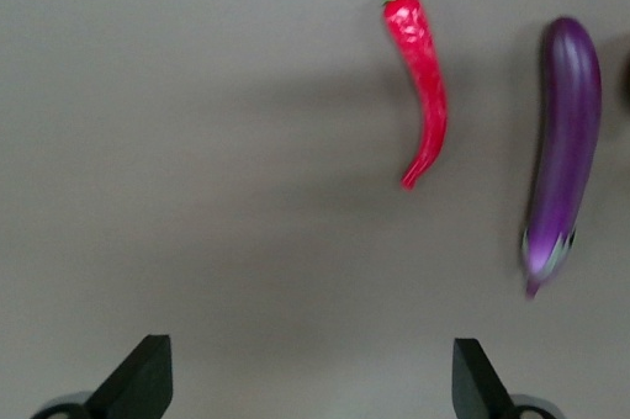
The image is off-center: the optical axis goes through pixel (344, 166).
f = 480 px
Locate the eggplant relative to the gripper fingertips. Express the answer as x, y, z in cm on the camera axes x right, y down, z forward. 18.2, -8.0, 21.0
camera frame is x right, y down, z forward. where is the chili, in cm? 6.0, -6.3, 37.6
